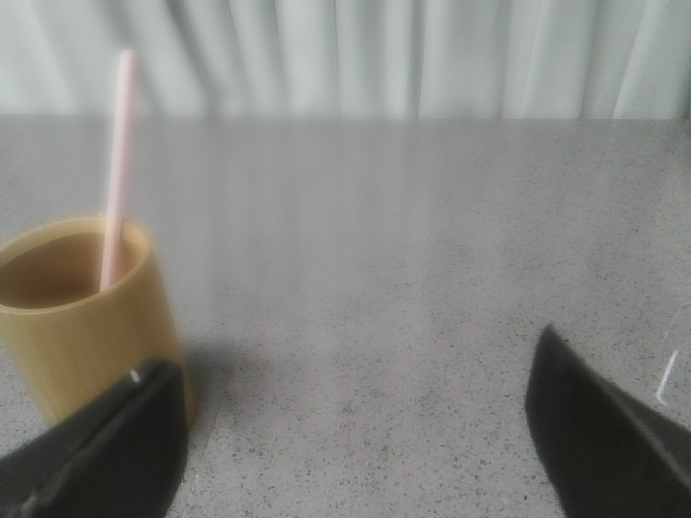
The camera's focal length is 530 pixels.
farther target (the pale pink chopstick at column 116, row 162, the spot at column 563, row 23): The spot at column 563, row 23.
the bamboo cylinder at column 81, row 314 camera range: 0.242 meters.
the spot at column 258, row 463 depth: 0.316 meters.
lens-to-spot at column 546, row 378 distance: 0.105 meters.
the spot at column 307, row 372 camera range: 0.371 meters.
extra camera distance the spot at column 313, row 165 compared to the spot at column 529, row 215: 0.103 meters.
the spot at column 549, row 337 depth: 0.115 meters.
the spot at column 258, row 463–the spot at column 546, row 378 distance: 0.251 meters.
